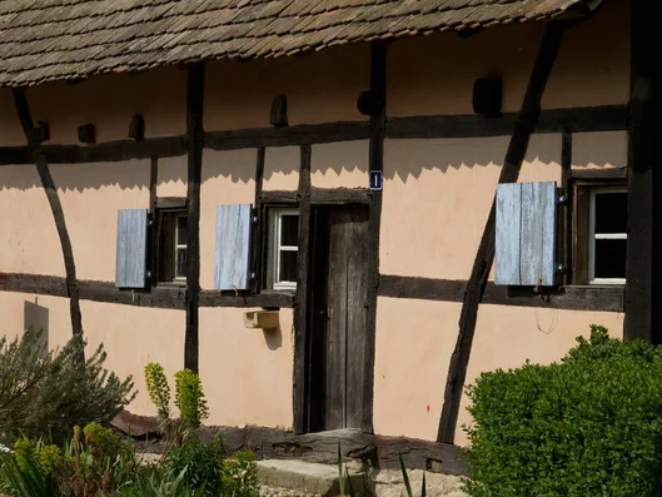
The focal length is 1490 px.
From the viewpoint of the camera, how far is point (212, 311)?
1388 centimetres

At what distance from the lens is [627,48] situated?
10.3m

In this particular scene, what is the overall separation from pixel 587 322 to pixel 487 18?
2.26 meters

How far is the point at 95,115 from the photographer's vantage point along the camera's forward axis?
15.5 m

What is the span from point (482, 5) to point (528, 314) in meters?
2.28

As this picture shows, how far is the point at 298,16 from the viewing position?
12398 mm

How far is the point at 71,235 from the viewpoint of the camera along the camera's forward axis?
15.8 metres

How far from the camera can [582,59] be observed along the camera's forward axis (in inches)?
419

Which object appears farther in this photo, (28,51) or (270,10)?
(28,51)

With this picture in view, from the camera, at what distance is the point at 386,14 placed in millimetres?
11413

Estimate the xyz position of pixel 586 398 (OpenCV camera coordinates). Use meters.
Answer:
(1.48, 0.87, 8.61)

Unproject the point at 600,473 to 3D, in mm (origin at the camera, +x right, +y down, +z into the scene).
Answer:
(1543, 1292, 8523)

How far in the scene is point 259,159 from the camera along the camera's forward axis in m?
13.4

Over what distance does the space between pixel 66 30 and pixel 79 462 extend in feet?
23.0

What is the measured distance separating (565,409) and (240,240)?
5219 millimetres

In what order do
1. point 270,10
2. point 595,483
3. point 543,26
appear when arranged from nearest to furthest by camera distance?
point 595,483
point 543,26
point 270,10

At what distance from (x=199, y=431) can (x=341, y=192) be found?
9.40ft

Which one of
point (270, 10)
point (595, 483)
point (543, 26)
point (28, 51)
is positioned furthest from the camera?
point (28, 51)

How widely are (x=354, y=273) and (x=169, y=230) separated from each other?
2.75m

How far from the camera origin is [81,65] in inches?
556

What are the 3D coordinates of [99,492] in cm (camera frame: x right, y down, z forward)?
(-142, 149, 910)

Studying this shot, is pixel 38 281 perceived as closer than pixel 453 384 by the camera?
No

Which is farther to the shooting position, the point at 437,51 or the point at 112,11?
the point at 112,11
